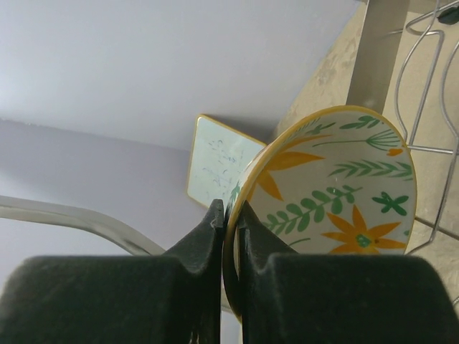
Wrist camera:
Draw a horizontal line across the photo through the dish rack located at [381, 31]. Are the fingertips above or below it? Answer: below
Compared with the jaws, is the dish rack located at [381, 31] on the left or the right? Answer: right
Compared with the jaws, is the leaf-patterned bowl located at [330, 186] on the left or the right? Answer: right
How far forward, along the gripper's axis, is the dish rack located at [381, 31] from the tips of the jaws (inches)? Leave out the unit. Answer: 4.7
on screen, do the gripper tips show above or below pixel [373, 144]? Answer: below
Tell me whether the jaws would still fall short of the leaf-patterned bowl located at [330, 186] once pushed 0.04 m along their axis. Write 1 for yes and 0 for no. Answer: 0
